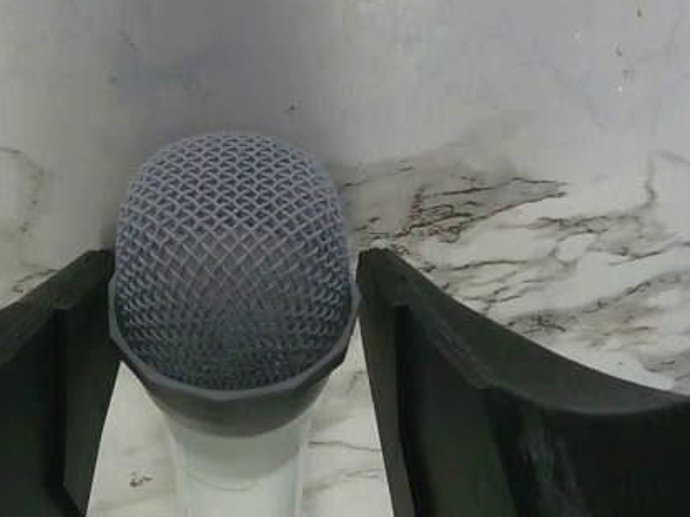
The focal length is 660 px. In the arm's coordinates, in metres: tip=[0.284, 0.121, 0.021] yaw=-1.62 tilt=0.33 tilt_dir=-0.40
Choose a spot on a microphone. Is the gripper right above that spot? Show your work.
Microphone: at (235, 300)
Spot straight below the gripper: (240, 266)
Offset right in the picture: about -0.003 m
Offset up in the picture: about 0.017 m (as if seen from straight overhead; perspective puts the point's pixel below the landing spot)
Picture right, in the arm's axes = (cos(yaw), sin(yaw)) = (cos(-1.62), sin(-1.62)) = (-0.049, -0.999)
Picture up, in the arm's axes = (-sin(yaw), cos(yaw)) = (0.999, -0.049)
Move = offset right * picture right + offset up * picture up = -0.003 * (-0.049, -0.999) + 0.017 * (0.999, -0.049) = (0.017, 0.002) m
Target = tip + move = (0.284, 0.121) + (0.017, 0.002) = (0.301, 0.123) m
Distance to move = sqrt(0.017^2 + 0.002^2) = 0.017 m
Lined up (within 0.02 m)? 0.017 < 0.02, so yes
